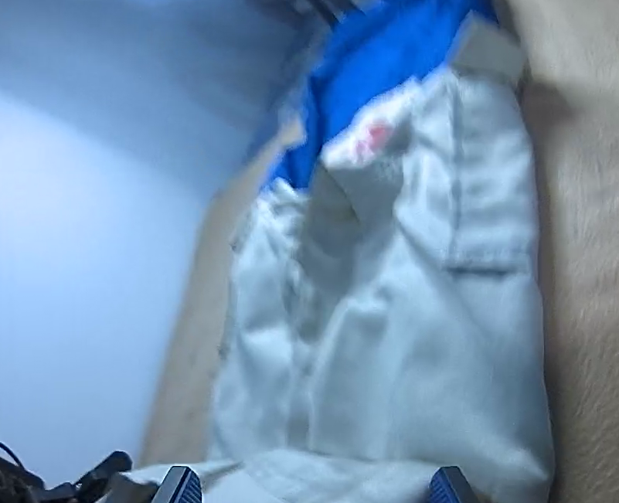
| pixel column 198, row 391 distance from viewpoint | 46 cm. |
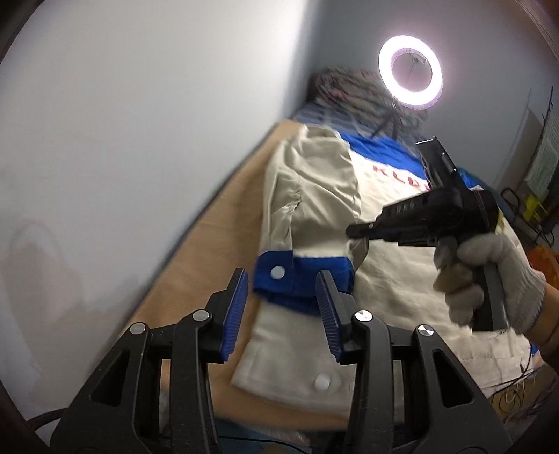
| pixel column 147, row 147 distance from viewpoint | 16 cm. |
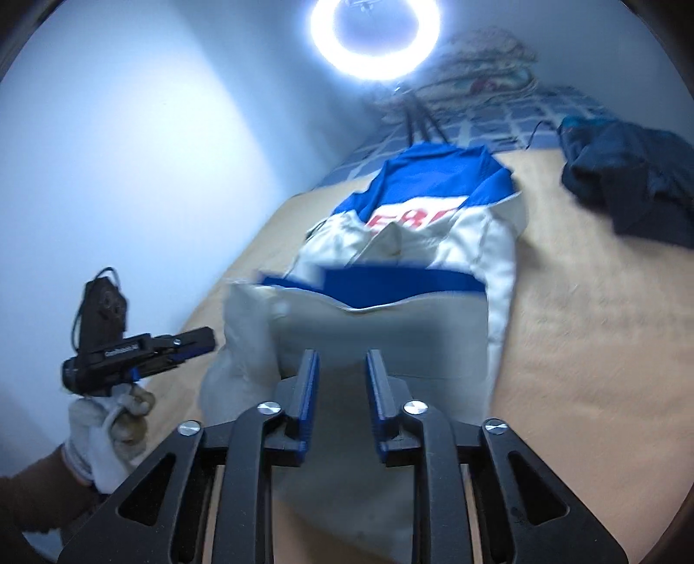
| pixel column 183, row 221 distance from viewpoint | 48 cm. |
